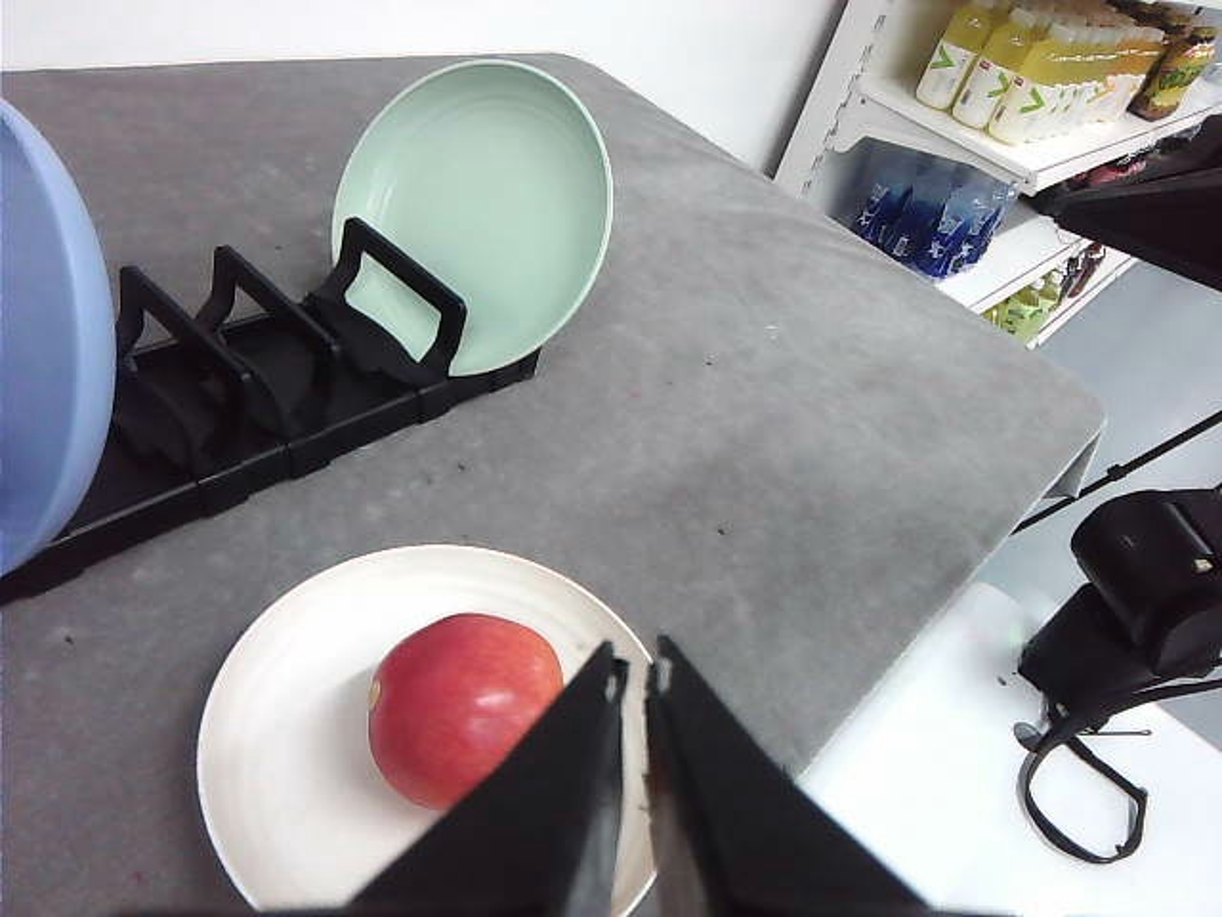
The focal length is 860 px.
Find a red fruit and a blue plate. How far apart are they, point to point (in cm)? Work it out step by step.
Red fruit: at (468, 682), depth: about 33.7 cm
Blue plate: at (58, 319), depth: about 32.3 cm
Gap across the image: about 20.4 cm
Depth gap = 33.7 - 32.3 = 1.4 cm
Distance = sqrt(gap across the image^2 + depth gap^2) = sqrt(20.4^2 + 1.4^2) = 20.4 cm
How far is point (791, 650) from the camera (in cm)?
49.5
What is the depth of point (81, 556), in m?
0.40
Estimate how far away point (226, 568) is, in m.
0.42
